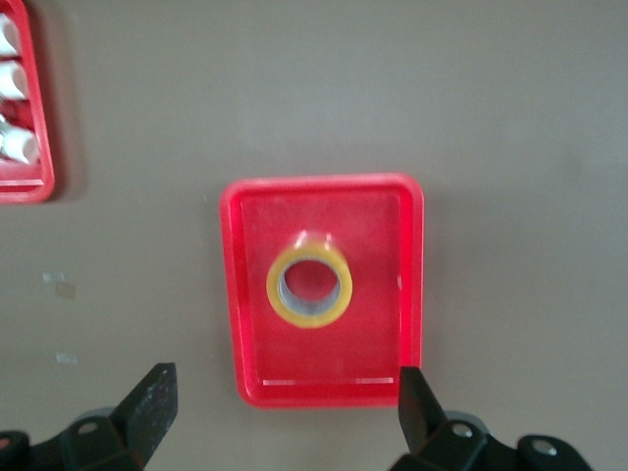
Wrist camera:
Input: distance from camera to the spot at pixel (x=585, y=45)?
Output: Roughly 46.9 cm
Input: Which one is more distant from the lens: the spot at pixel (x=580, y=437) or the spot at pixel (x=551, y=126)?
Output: The spot at pixel (x=580, y=437)
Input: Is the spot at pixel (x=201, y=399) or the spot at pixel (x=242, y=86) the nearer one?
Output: The spot at pixel (x=242, y=86)
